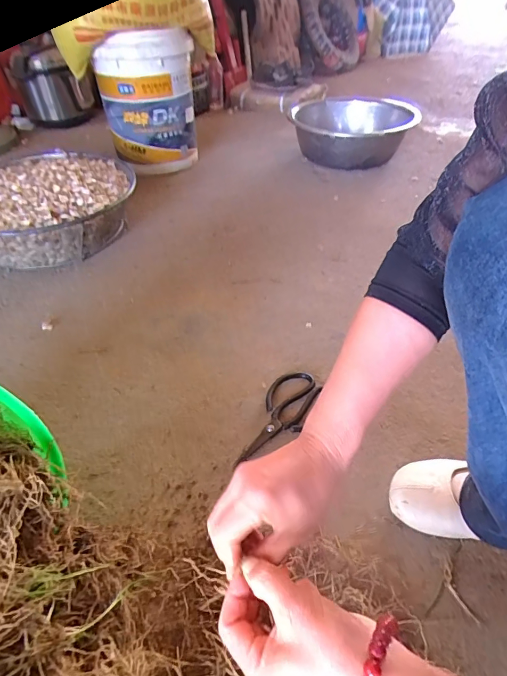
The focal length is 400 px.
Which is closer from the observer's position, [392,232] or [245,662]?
[245,662]

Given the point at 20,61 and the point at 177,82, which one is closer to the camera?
the point at 177,82

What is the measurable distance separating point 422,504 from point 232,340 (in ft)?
1.351

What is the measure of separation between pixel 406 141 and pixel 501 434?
1446 millimetres

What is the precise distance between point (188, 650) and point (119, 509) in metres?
0.176

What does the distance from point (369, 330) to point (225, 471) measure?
28.5cm

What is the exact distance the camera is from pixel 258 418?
0.589 metres

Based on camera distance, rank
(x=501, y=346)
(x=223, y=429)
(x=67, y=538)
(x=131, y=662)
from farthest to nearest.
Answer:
(x=223, y=429), (x=67, y=538), (x=131, y=662), (x=501, y=346)

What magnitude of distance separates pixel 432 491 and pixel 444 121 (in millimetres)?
1733

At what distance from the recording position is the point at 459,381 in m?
0.644

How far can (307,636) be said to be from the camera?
0.236 metres

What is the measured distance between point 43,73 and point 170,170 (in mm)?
740

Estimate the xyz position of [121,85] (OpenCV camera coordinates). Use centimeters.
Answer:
(-38.2, -72.9, 114.1)

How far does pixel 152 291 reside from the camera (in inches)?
33.70

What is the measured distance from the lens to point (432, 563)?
17.53 inches

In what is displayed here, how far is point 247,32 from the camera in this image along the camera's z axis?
1.750 m

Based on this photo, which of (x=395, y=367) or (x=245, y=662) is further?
(x=395, y=367)

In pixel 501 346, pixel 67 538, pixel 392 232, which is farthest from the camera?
pixel 392 232

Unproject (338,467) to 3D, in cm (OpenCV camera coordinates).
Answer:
(6.8, 10.3, 31.5)

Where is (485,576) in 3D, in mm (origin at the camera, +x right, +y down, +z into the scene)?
(252, 259, 430)

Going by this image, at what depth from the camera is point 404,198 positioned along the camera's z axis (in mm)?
1091

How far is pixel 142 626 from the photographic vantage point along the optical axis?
40.2 centimetres

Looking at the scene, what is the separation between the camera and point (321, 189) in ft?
3.996
